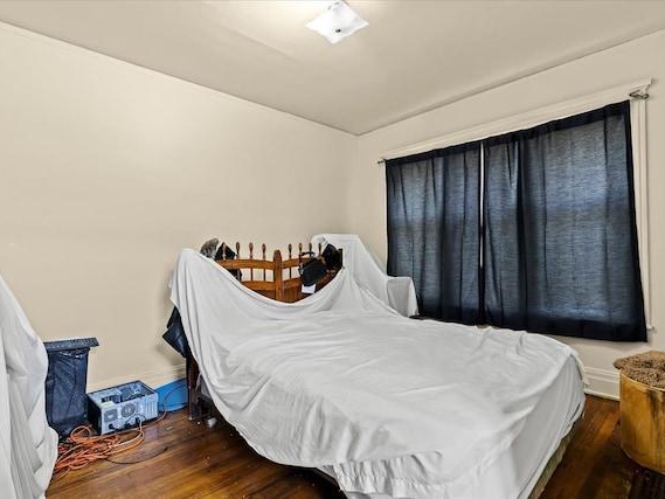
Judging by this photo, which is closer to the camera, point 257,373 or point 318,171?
point 257,373

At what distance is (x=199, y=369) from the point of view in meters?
2.53

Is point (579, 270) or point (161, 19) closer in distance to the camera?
point (161, 19)

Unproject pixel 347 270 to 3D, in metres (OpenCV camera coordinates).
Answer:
(0.14, 0.19, 3.32)

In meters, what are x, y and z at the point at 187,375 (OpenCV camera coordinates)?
(-1.08, 0.94, 2.72)

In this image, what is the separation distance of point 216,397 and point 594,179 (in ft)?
10.6

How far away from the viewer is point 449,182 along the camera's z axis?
12.4ft

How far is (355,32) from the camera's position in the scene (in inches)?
99.8

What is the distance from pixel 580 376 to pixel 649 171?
1659 mm

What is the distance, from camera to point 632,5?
2.34 metres

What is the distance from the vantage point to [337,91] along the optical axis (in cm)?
352

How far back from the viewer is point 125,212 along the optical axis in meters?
2.95

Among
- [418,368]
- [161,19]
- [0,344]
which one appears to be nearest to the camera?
[0,344]

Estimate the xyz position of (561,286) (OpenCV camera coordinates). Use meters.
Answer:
(1.92, 0.31, 3.04)

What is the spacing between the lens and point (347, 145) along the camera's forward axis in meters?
4.74

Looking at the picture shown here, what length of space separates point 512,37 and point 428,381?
2.54 metres

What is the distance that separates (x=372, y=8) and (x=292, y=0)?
501mm

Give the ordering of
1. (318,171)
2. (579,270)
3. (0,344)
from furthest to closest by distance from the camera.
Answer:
(318,171) > (579,270) > (0,344)

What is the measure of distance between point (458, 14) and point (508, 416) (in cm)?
240

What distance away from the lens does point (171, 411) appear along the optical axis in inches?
112

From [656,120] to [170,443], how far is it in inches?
160

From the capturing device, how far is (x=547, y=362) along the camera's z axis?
6.43 ft
